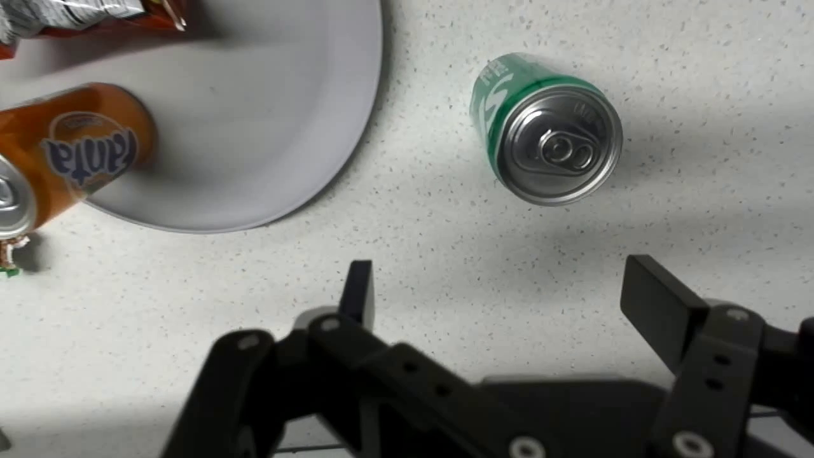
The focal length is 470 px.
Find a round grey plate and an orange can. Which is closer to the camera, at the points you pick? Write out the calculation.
Round grey plate: pixel (255, 88), depth ≈ 29.1 cm
Orange can: pixel (77, 134), depth ≈ 24.3 cm
Depths: 24.3 < 29.1
Closer to the camera: orange can
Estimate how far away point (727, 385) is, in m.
0.086
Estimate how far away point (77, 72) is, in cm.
29.2
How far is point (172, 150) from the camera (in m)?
0.311
